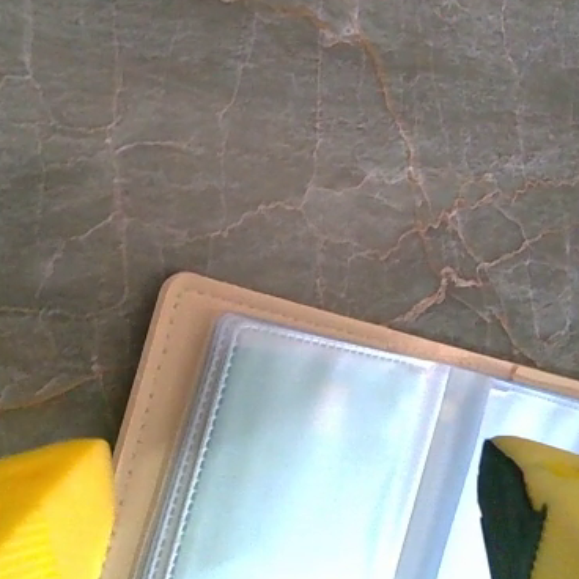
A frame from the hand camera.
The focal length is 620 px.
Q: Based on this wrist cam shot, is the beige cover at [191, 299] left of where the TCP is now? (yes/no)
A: yes
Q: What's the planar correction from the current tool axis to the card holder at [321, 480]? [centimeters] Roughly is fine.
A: right 1 cm and down 4 cm
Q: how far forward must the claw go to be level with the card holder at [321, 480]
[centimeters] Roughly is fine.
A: roughly 3 cm
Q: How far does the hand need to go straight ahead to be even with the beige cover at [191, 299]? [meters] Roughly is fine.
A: roughly 0.04 m
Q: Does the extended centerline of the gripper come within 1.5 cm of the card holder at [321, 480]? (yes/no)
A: no
